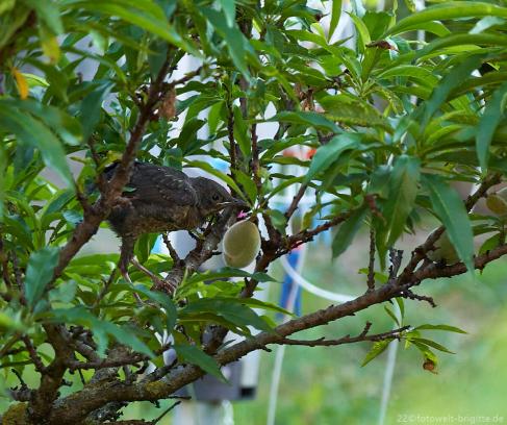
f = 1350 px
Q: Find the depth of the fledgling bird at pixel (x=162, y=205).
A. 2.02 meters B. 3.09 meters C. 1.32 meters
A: C
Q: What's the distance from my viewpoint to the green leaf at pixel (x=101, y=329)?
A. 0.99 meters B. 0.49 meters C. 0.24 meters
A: A
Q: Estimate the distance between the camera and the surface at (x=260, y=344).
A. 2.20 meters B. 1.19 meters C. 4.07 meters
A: B
